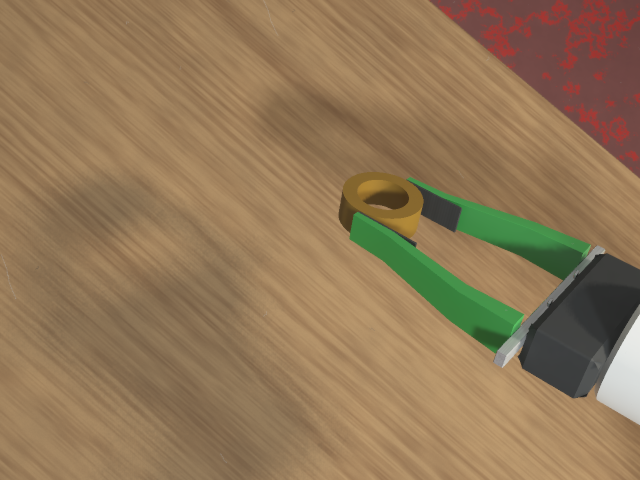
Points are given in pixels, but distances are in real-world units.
[INFO] dist the spot at pixel (55,346) to the spot at pixel (607,327): 41.0 cm
[INFO] the spot at pixel (4,435) distance from the spot at pixel (535,294): 43.9 cm
[INFO] depth order the spot at pixel (626,18) vs the spot at pixel (375,212) - farther: the spot at pixel (626,18)
